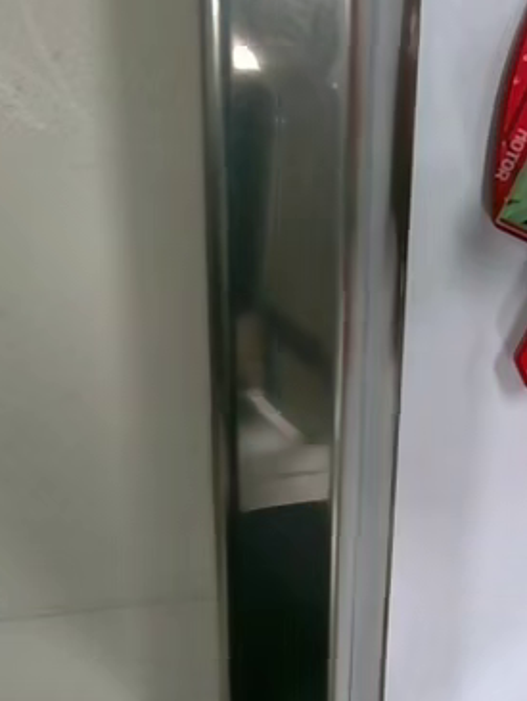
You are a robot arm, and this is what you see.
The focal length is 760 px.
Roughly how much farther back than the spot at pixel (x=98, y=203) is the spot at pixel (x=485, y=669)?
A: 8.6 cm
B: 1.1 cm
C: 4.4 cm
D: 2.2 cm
D
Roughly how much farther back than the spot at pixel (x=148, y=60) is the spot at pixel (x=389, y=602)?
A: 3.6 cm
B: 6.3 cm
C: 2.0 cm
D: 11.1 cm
C
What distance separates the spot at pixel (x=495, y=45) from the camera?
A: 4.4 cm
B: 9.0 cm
B
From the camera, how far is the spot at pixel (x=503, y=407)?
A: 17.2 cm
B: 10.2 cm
B
